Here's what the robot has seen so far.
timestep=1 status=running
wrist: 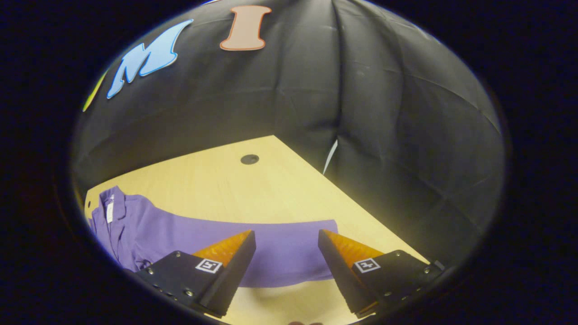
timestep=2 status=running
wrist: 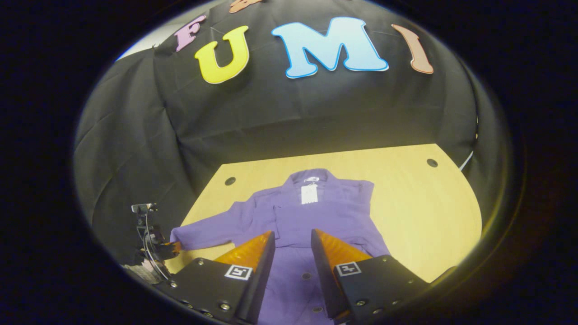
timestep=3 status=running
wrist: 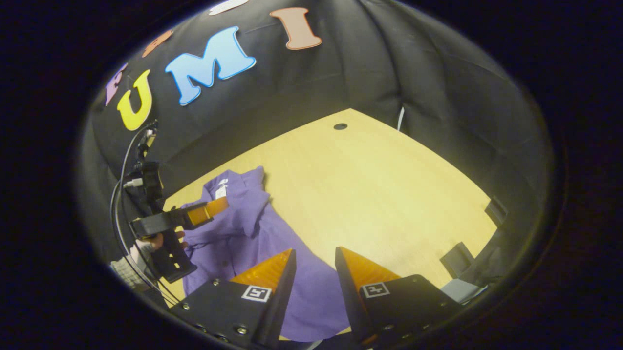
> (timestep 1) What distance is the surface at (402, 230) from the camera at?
35.4 cm.
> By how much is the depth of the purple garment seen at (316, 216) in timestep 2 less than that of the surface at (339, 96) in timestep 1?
14.3 cm.
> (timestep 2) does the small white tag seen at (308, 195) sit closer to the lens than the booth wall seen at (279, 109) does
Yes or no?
Yes.
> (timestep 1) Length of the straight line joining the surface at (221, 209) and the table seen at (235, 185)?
6.3 cm.
